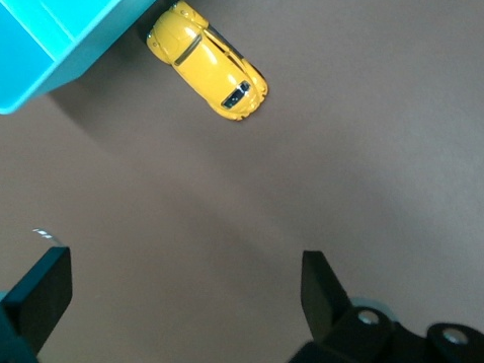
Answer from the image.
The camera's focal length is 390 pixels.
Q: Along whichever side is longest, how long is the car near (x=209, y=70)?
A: 10.6 cm
